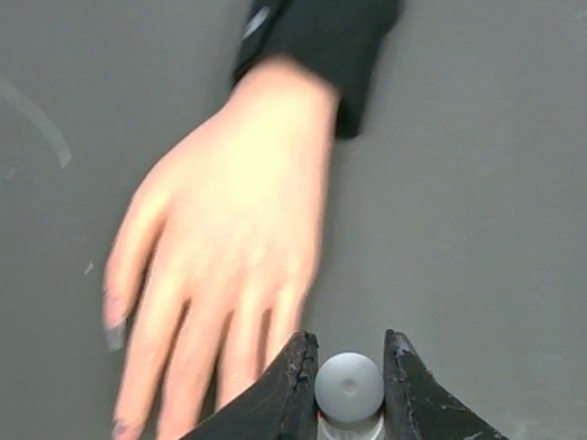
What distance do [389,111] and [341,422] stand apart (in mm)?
232

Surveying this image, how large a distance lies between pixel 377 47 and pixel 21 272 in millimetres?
205

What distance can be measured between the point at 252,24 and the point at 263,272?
0.11m

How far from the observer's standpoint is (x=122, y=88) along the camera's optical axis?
334 mm

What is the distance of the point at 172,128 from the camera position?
1.069ft

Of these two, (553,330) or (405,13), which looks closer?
(553,330)

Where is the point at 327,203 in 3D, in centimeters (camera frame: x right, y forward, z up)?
(1.7, 31.0, 0.8)

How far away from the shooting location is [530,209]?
306 mm

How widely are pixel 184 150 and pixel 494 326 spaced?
0.17 metres

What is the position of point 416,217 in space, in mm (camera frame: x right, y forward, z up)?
(62, 307, 1)

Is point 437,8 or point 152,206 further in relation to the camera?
point 437,8

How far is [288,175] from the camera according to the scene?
0.28m

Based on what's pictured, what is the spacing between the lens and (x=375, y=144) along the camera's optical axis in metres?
0.32

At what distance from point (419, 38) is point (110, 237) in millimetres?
195

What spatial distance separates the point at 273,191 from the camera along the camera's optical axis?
0.27 meters

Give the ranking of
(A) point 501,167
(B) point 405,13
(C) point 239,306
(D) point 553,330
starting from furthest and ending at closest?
(B) point 405,13
(A) point 501,167
(D) point 553,330
(C) point 239,306

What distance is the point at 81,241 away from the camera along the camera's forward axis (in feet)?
1.01

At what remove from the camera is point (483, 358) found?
28.4cm

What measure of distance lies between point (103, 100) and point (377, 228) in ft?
0.52

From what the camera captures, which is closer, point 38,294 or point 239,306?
point 239,306

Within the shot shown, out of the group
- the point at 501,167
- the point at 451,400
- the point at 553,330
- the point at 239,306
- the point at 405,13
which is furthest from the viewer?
the point at 405,13

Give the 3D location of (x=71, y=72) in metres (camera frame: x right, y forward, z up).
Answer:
(-0.116, 0.338, 0.077)

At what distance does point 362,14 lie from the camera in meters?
0.29
